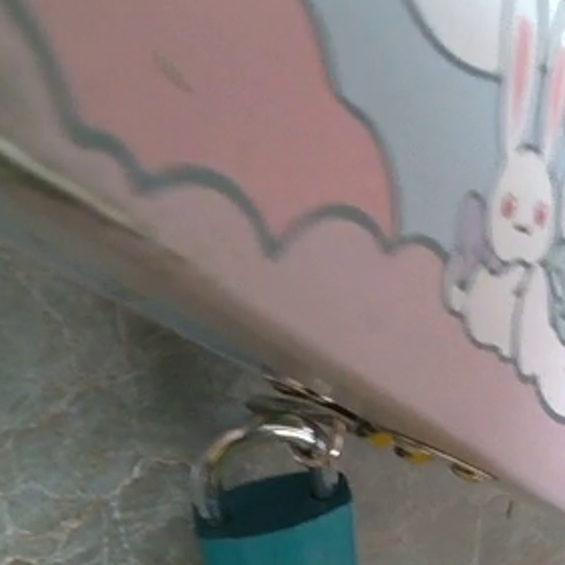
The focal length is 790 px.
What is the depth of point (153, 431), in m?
0.148
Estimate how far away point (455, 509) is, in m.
0.247
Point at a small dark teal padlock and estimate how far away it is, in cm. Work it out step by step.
Location: (276, 537)
Opposite edges: (199, 542), (350, 499)
Size in pixels = sqrt((350 - 199)^2 + (542 - 499)^2) = 157 px
True size ≈ 2.6 cm
Distance = focal length * true size / size in pixels = 790 * 2.6 / 157 = 13.1 cm
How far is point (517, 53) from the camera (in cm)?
7.5
